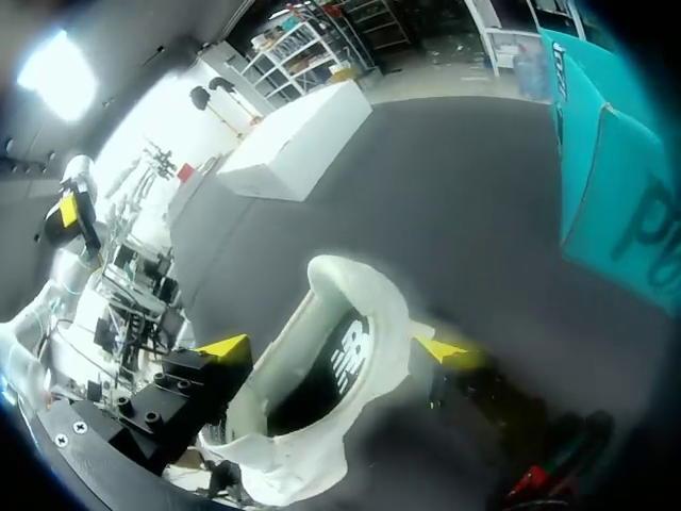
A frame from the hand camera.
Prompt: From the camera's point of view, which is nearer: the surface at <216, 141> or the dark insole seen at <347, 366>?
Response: The dark insole seen at <347, 366> is closest.

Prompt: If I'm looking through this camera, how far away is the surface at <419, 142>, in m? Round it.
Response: The surface at <419, 142> sits about 0.30 m away.

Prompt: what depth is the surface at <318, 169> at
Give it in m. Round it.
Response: It's roughly 0.40 m from the lens.

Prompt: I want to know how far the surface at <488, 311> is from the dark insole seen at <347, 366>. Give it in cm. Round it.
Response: I'd say 13 cm.

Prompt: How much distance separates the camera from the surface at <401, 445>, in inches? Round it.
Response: It's roughly 6 in from the lens.

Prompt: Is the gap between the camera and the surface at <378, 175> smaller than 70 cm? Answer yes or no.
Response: yes

